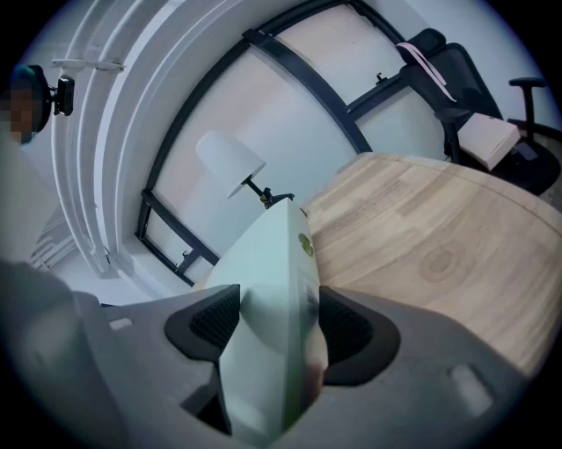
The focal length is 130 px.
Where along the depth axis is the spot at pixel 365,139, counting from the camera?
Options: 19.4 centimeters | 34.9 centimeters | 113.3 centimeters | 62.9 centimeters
62.9 centimeters
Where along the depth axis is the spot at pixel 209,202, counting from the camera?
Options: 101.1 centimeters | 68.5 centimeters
101.1 centimeters
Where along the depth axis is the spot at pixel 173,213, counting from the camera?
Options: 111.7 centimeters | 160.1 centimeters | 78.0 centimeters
111.7 centimeters
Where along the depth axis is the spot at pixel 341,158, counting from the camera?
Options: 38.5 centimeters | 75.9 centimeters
75.9 centimeters
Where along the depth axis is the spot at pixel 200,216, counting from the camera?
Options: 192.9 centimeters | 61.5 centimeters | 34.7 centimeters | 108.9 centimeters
108.9 centimeters
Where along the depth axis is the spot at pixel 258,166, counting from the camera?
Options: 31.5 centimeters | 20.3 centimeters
31.5 centimeters
